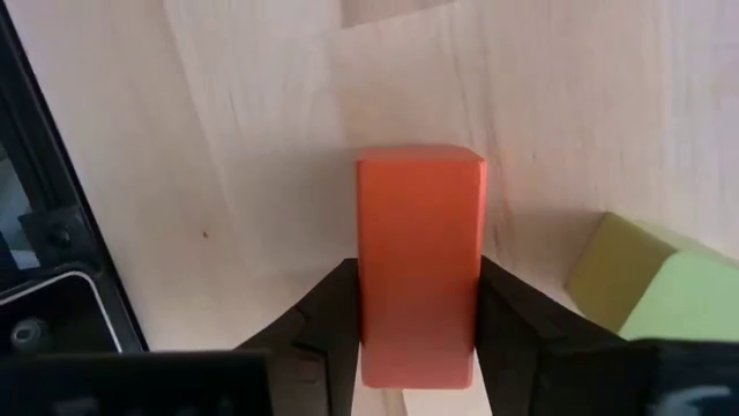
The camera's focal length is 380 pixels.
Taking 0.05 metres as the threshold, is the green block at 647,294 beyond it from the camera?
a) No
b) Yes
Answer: b) Yes
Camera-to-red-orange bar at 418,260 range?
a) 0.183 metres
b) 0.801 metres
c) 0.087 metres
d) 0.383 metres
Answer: c) 0.087 metres
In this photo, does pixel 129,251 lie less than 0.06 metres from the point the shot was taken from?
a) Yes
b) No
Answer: b) No
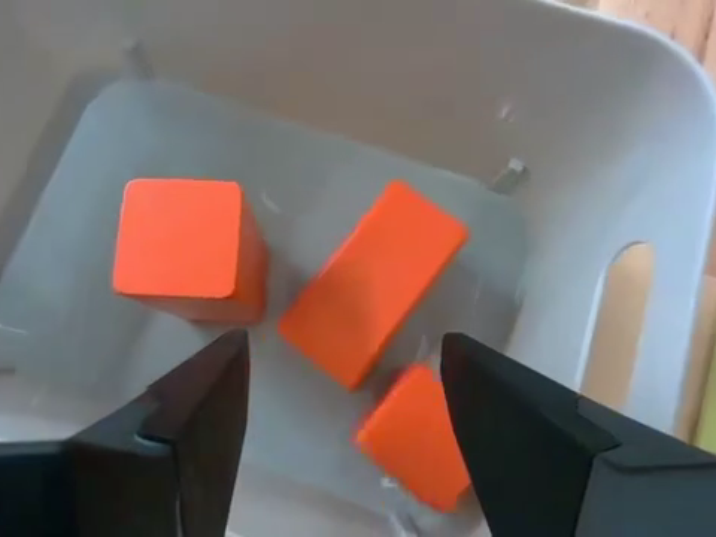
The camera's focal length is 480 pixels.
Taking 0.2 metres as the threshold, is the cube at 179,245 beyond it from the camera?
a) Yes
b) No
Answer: b) No
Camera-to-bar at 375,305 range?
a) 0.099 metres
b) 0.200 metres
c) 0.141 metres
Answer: c) 0.141 metres
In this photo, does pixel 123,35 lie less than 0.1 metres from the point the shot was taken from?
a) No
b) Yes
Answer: a) No
